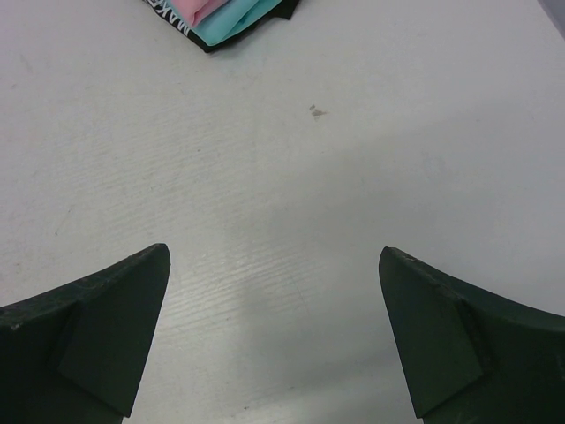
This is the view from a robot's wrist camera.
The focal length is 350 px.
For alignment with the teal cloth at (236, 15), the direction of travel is left.
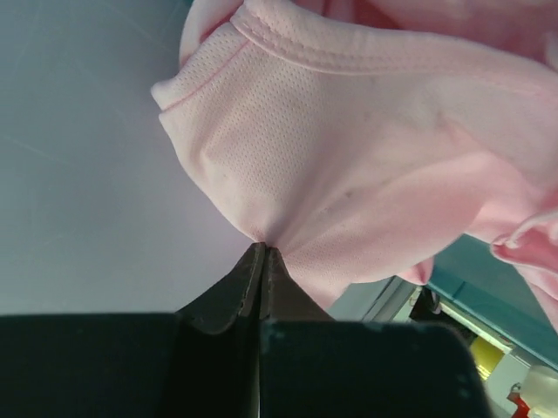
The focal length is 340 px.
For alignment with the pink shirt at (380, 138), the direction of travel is right.
